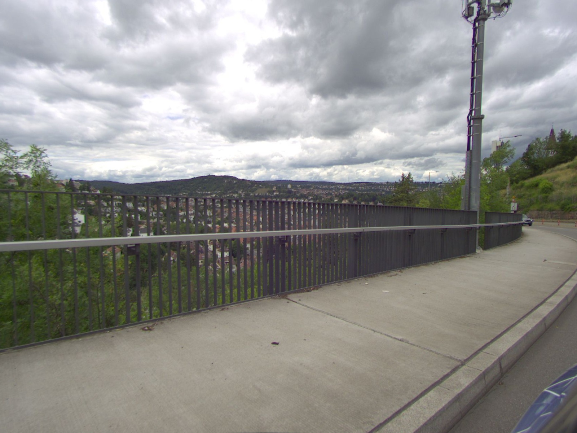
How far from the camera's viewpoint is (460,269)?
7927mm

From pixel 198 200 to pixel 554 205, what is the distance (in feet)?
257

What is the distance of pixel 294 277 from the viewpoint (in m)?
15.6

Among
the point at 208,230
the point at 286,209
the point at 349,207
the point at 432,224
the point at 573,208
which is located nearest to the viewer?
the point at 208,230

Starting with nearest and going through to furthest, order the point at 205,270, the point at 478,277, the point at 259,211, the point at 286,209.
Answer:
the point at 259,211, the point at 286,209, the point at 478,277, the point at 205,270

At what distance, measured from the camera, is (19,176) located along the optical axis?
19.6 feet

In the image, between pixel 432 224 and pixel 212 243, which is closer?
pixel 212 243

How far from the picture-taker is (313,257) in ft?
18.3

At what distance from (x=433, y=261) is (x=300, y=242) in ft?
15.6

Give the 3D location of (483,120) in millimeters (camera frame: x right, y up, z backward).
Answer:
(6269, 2969, -11880)

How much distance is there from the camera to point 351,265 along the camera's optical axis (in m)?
6.37

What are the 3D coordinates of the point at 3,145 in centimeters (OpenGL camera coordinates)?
(-485, 115, -581)

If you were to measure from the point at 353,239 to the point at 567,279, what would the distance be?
15.4ft

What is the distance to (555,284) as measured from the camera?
7.04 metres

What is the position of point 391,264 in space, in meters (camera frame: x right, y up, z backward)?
(2.06, -0.92, -7.35)

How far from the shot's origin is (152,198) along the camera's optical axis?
12.0ft

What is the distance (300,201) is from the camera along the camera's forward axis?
534 centimetres

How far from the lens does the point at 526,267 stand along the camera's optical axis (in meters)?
8.78

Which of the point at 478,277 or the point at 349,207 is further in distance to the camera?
the point at 478,277

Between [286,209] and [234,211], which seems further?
[286,209]

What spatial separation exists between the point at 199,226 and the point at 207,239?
210 millimetres

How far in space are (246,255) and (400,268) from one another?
4132mm

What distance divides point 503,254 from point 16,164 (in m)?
12.5
